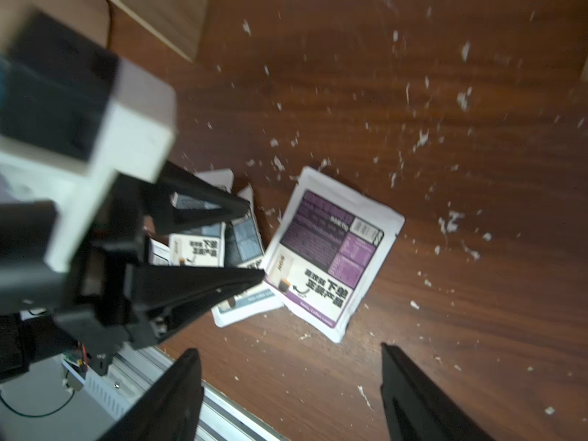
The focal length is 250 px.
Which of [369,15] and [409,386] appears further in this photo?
[369,15]

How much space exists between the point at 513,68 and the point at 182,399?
30.5cm

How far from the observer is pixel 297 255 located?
0.884 feet

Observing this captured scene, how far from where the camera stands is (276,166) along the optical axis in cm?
29.4

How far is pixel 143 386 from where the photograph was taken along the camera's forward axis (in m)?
0.351

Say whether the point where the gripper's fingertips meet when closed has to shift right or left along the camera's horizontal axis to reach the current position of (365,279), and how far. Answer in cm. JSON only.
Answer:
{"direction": "right", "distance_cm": 7.2}

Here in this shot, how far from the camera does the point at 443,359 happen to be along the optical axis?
21.0cm

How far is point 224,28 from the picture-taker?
13.98 inches

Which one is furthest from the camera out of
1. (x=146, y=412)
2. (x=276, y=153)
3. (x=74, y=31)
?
(x=276, y=153)

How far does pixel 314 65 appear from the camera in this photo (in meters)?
0.289

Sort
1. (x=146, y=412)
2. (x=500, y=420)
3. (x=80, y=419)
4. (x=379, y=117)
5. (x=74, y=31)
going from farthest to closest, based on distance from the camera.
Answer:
(x=80, y=419)
(x=379, y=117)
(x=500, y=420)
(x=74, y=31)
(x=146, y=412)

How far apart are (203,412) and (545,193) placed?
398 millimetres

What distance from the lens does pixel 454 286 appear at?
21.3 cm

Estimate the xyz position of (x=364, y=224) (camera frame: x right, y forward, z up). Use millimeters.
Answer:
(68, 247, -4)

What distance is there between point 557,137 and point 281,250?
0.242 m

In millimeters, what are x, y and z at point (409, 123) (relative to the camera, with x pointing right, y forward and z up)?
(108, 241, 85)

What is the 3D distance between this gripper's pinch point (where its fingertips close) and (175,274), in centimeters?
8.4

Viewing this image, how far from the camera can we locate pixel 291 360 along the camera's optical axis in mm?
260

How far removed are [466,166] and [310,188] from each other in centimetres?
13.8

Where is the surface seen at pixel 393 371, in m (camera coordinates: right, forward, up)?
(0.029, 0.076, -0.042)

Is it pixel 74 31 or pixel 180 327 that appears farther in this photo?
pixel 180 327

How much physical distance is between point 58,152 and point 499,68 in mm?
304

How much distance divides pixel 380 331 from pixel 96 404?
486 millimetres

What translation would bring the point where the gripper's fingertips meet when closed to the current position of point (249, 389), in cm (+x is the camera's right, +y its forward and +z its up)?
(-4.6, 18.1, -12.8)

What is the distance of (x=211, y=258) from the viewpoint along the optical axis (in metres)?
0.282

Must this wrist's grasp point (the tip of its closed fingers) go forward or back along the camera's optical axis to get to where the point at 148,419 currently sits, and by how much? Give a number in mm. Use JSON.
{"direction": "back", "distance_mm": 29}

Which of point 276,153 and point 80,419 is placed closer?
point 276,153
